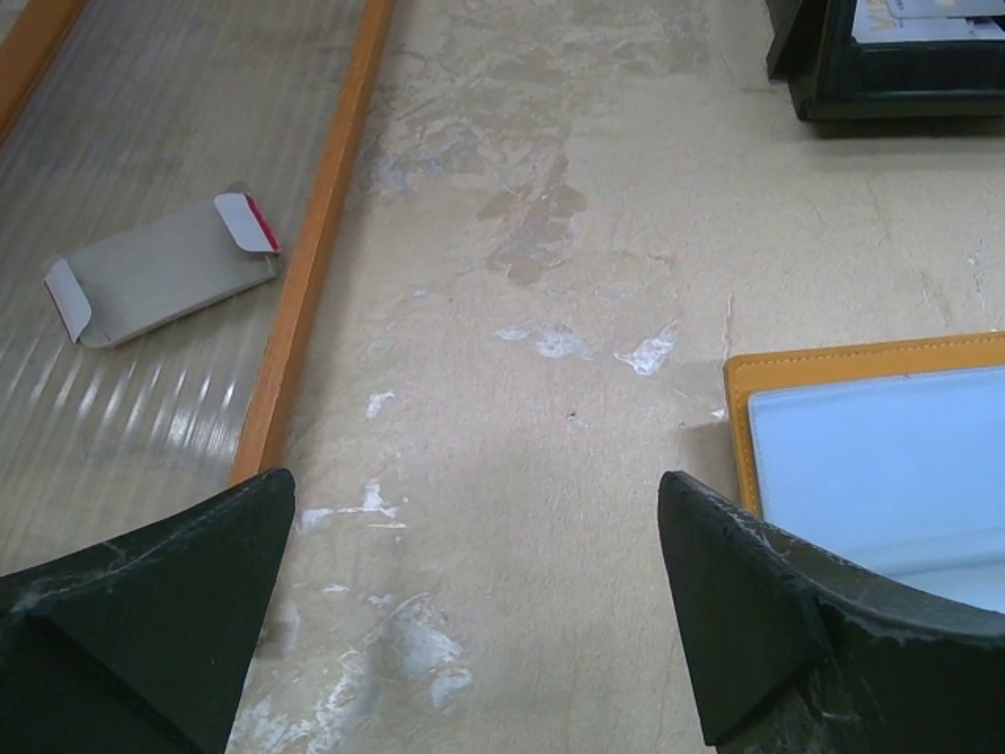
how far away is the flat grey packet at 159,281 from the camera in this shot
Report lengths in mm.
about 242 millimeters

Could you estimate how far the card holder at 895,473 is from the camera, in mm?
about 193 millimeters

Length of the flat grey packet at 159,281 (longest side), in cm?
about 8.3 centimeters

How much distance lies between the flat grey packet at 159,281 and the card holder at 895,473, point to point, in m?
about 0.277 meters

